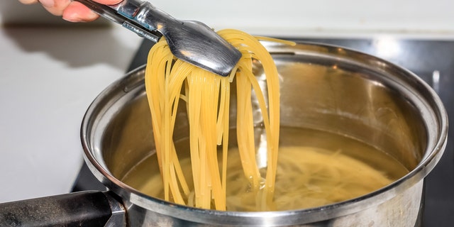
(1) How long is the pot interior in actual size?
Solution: 20.0 cm
